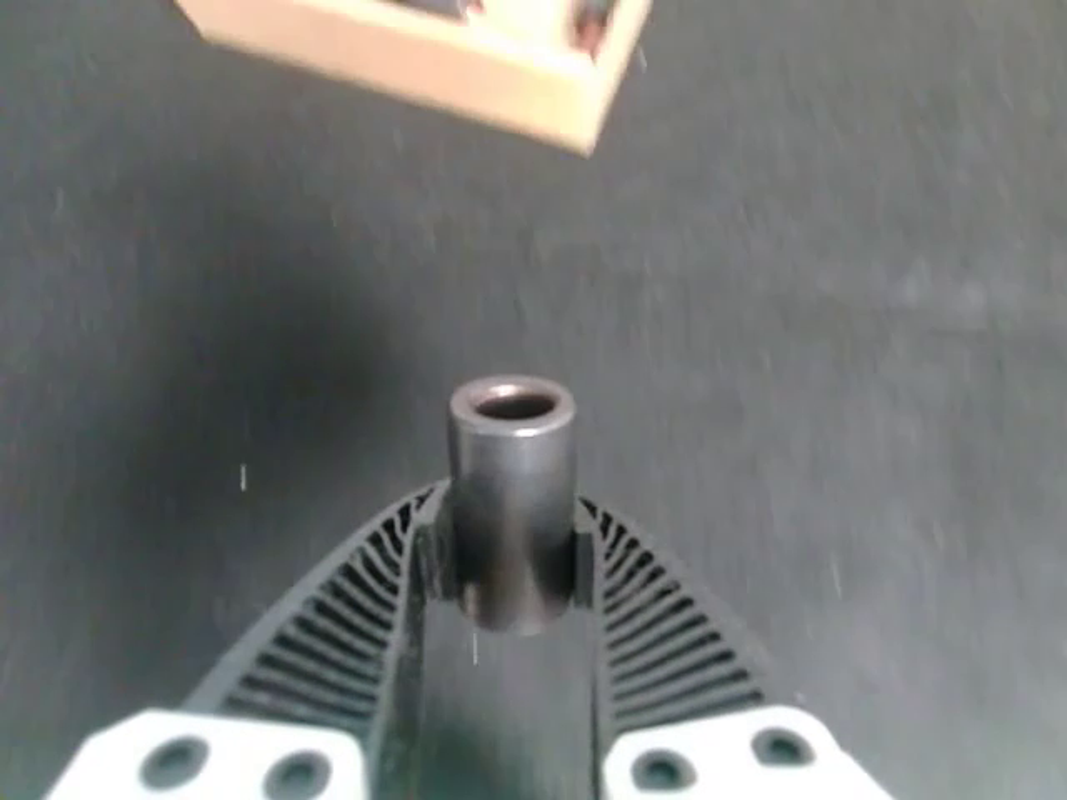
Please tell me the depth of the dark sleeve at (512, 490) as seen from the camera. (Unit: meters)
~0.114 m

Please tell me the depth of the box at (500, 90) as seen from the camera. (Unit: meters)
~0.256 m

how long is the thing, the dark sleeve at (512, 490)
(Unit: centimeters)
~4.2 cm

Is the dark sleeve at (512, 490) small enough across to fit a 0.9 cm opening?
no

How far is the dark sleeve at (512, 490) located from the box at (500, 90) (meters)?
~0.183 m

